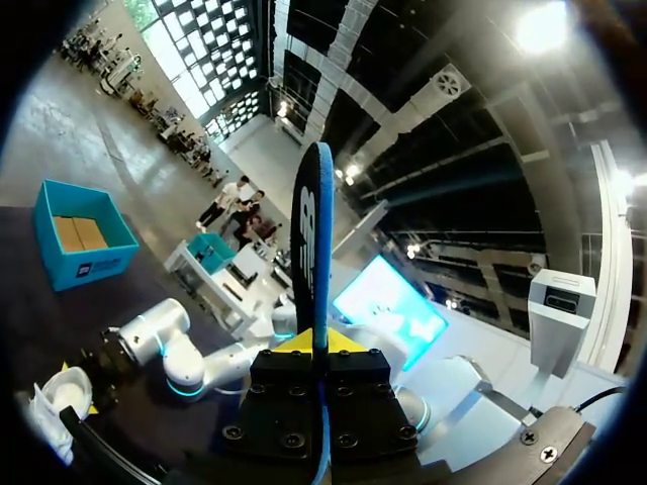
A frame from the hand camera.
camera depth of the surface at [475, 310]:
648 cm
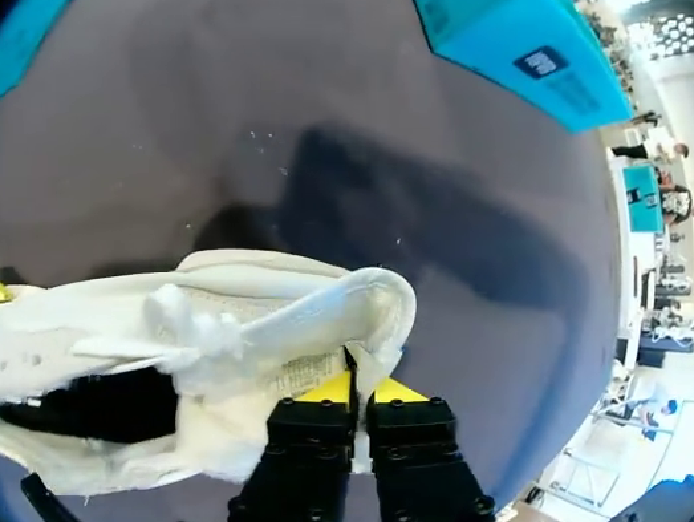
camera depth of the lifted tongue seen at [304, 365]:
12 cm
